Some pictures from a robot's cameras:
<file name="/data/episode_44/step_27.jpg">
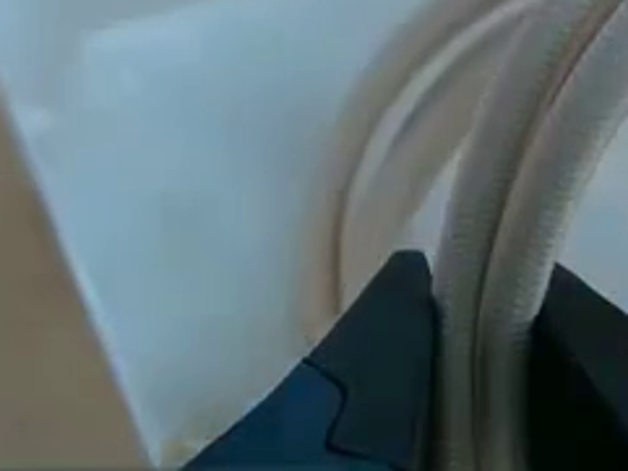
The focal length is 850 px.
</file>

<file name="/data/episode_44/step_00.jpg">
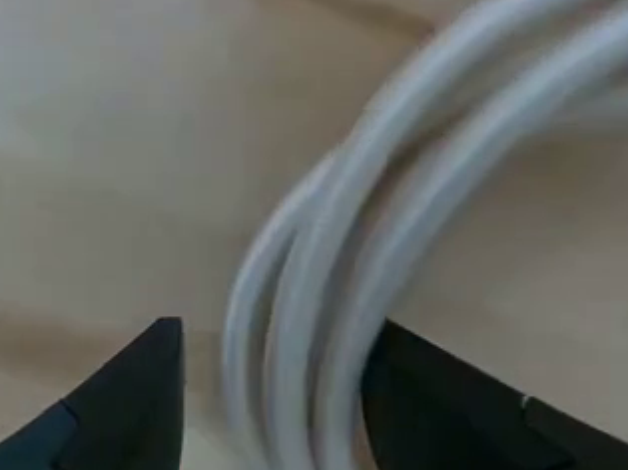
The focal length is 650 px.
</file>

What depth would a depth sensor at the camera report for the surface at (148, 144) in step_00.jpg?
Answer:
It's roughly 11.3 cm from the lens.
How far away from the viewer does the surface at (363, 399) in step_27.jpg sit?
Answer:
It's about 7.0 cm away.
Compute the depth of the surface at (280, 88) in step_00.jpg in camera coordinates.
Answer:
It's about 11.0 cm away.
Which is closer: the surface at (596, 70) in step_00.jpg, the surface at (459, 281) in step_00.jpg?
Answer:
The surface at (596, 70) in step_00.jpg.
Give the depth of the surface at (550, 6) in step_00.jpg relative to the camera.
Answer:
I'd say 9.3 cm.
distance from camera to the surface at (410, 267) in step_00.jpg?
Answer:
It's 10.4 cm away.
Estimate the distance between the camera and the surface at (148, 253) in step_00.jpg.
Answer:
It's roughly 12.2 cm from the lens.
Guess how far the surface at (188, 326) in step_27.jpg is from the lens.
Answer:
16.7 cm, roughly.
